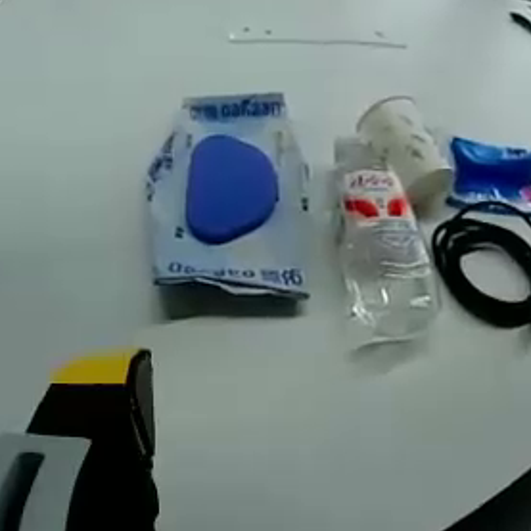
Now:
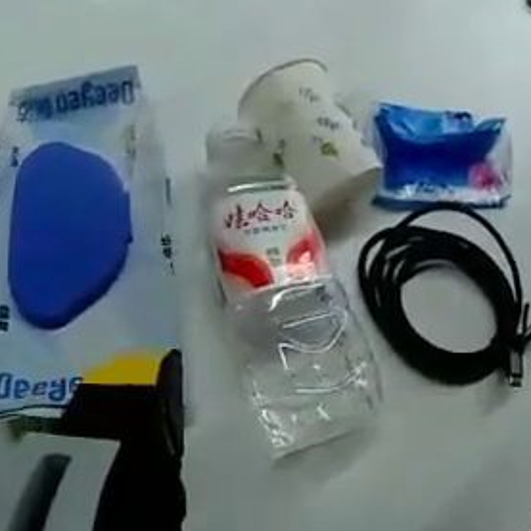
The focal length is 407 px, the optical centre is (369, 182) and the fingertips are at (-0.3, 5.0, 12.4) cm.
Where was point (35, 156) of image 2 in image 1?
[206, 142]
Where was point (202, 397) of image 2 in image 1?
[313, 301]
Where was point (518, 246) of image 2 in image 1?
out of view
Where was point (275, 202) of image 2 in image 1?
[382, 176]
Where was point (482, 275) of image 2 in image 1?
[522, 257]
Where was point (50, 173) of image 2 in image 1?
[218, 153]
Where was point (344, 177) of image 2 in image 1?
[427, 171]
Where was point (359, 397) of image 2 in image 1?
[427, 316]
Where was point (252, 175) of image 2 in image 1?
[365, 166]
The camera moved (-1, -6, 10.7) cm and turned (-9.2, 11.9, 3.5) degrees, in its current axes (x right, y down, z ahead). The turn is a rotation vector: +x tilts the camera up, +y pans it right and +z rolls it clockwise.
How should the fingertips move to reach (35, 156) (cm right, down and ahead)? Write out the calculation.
In image 1: (206, 142)
Lens distortion: large, but it has little effect on this depth
Corrected for the turn = (206, 142) rotated by (9.2, -11.9, -3.5) degrees = (86, 80)
Parallax in y = 80 − 156 = -76 px
Pixels from centre = 80 − 182 = -102 px
Depth = (focal length × move down − pixels from centre × move ahead) / parallax = (407 × (-6) − (-102) × 10.7) / (-76) = (-2442 − (-1091.4)) / (-76) = -1350.6 / (-76) = 17.8 cm
Right of the camera ≈ -19.6 cm
Down from the camera ≈ -1.5 cm
Offset = (right, down, depth) − fingertips = (-19.6, -1.5, 17.8) − (-0.3, 5.0, 12.4) = (-19.3, -6.5, 5.4) cm
Between the fingers? no
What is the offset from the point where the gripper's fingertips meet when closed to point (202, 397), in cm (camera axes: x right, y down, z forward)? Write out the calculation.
In image 1: (313, 301)
Lens distortion: too large to triangulate
Depth ≈ 16.0 cm
Right of the camera ≈ -7.9 cm
Down from the camera ≈ 10.2 cm
Offset = (right, down, depth) − fingertips = (-7.9, 10.2, 16.0) − (-0.3, 5.0, 12.4) = (-7.6, 5.2, 3.6) cm
Between the fingers? no
